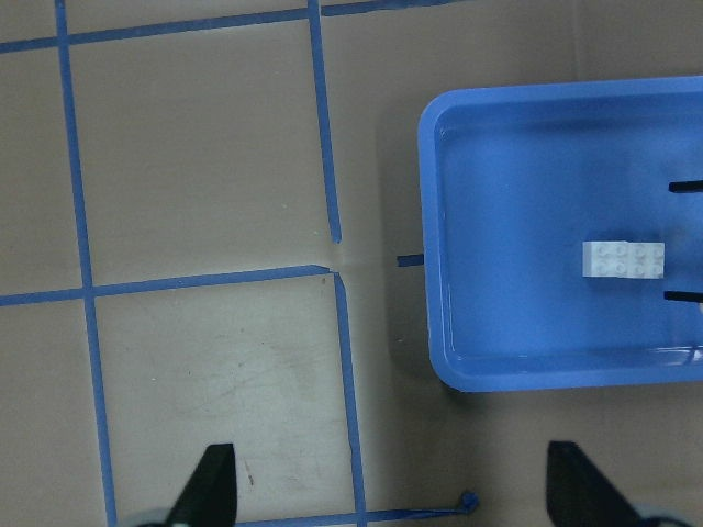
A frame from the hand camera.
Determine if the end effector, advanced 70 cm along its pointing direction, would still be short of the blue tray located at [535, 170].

No

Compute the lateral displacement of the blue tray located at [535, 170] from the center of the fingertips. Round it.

15 cm right.

